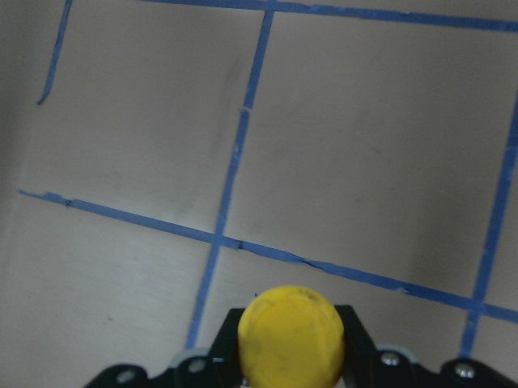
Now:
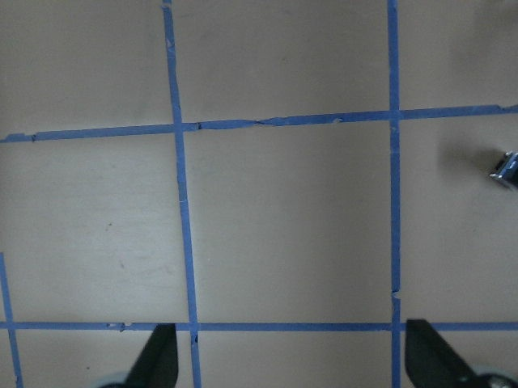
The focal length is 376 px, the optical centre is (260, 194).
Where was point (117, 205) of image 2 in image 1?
[125, 302]
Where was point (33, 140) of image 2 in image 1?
[67, 205]
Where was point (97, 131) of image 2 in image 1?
[132, 215]
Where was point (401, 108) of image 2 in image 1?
[486, 301]
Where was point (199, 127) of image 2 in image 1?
[240, 246]
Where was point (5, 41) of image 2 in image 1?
[76, 100]
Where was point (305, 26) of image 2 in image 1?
[391, 173]
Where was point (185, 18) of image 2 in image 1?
[260, 129]
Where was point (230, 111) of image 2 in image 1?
[279, 239]
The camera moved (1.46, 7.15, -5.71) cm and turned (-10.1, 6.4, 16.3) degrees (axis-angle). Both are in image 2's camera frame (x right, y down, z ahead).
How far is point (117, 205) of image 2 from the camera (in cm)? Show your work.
Same point in image 1: (125, 302)
Lens distortion: small
With the camera's turn undone = (125, 302) rotated by (10.1, -6.4, -16.3) degrees = (110, 276)
Parallax in y = 276 − 205 = 71 px
Pixels from centre = 276 − 194 = 82 px
Depth = (focal length × move down − pixels from centre × move ahead) ÷ parallax = (376 × 7.15 − 82 × (-5.71)) ÷ 71 = (2688.4 − (-468.22)) ÷ 71 = 3156.62 ÷ 71 = 44.5 cm
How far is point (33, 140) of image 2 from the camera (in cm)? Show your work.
Same point in image 1: (67, 205)
Lens distortion: small
With the camera's turn undone = (67, 205) rotated by (10.1, -6.4, -16.3) degrees = (14, 201)
Parallax in y = 201 − 140 = 61 px
Pixels from centre = 201 − 194 = 7 px
Depth = (focal length × move down − pixels from centre × move ahead) ÷ parallax = (376 × 7.15 − 7 × (-5.71)) ÷ 61 = (2688.4 − (-39.97)) ÷ 61 = 2728.37 ÷ 61 = 44.7 cm
